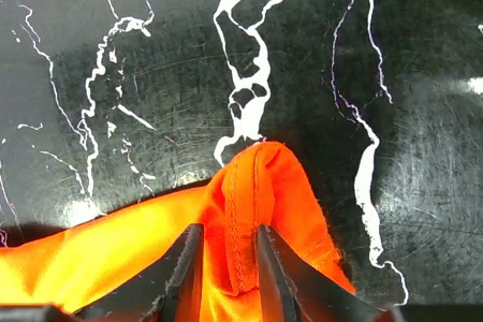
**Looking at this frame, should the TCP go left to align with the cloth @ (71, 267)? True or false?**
True.

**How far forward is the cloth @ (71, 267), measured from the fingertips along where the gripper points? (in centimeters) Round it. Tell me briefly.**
Around 1 cm forward.

